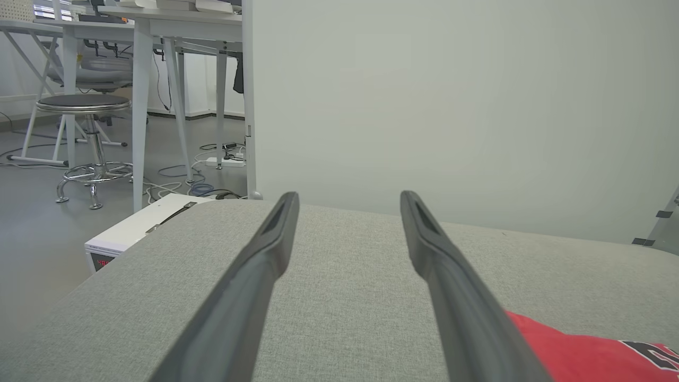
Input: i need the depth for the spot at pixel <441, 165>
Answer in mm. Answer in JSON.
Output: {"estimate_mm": 707}
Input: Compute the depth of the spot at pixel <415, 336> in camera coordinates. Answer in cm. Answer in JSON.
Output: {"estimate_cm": 27.3}
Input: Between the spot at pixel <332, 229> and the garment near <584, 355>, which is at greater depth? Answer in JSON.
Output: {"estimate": "spot at pixel <332, 229>"}
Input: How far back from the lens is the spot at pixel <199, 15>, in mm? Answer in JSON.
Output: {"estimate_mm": 741}
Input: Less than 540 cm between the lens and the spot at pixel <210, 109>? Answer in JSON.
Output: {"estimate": true}
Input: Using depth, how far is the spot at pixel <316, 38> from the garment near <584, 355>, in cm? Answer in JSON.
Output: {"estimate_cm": 72.7}
